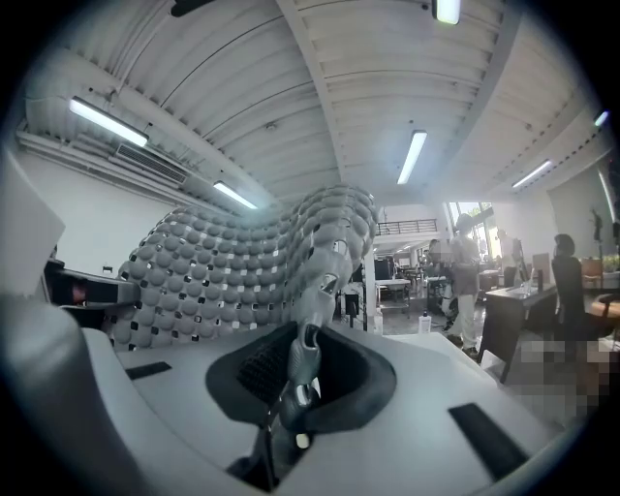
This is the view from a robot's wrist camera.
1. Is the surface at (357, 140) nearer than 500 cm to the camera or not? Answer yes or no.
Yes
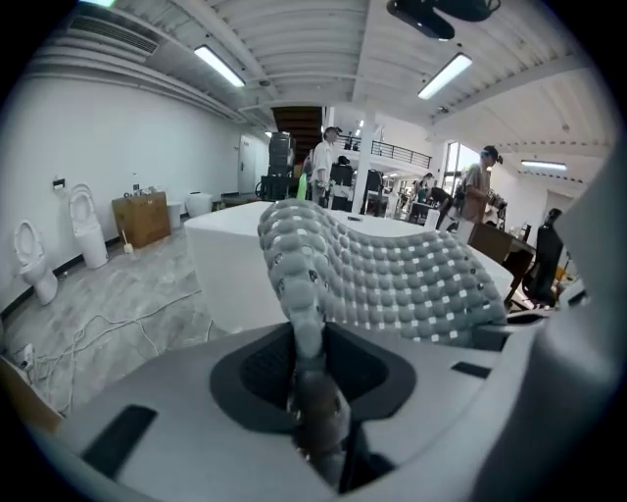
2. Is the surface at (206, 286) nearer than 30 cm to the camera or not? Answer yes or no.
No
